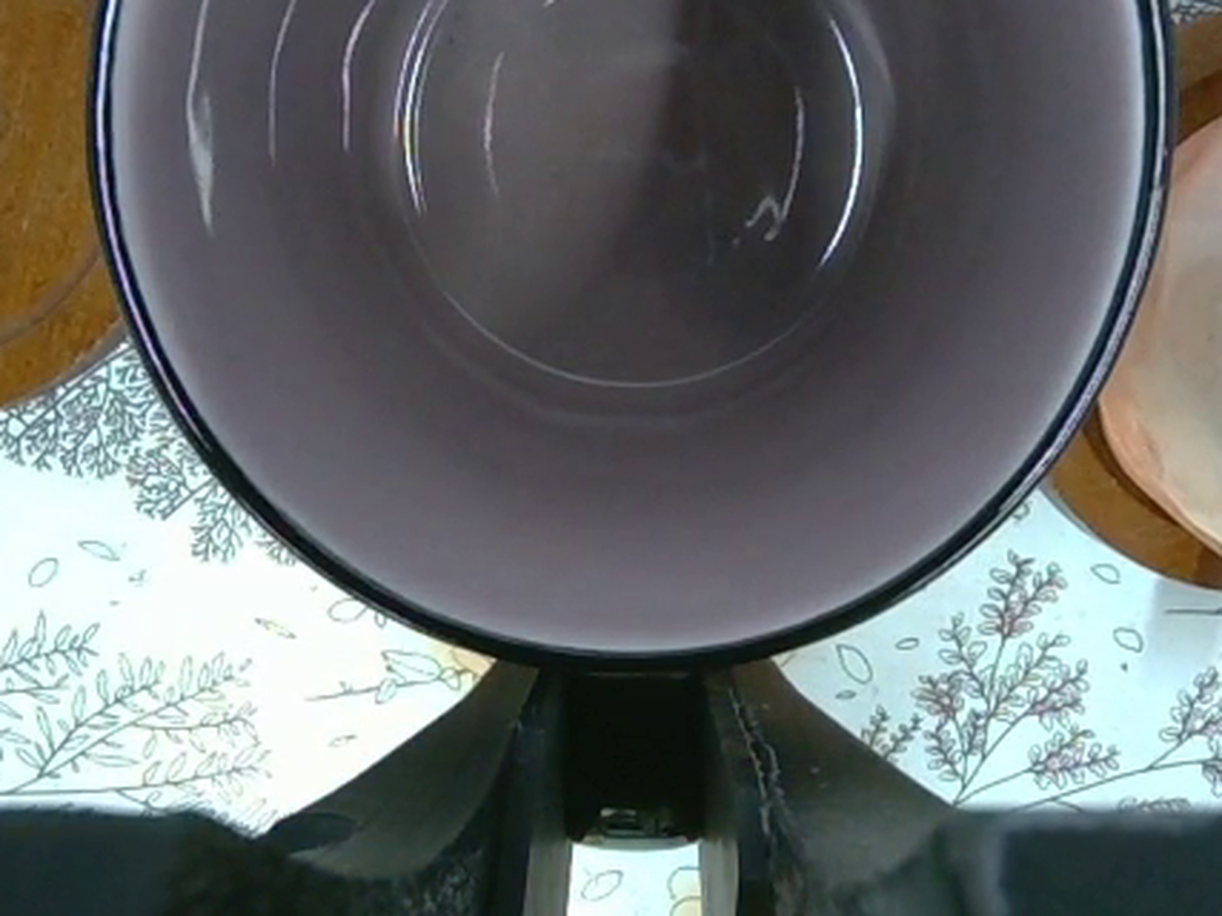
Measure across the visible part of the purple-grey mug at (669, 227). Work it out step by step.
Physical size ≈ 8.7 cm
Opposite edges: (104, 227), (1154, 227)
Size in the image = 1154 − 104 = 1050 px
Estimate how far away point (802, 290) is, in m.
0.14
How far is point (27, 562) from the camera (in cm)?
21.6
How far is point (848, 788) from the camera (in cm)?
8.5
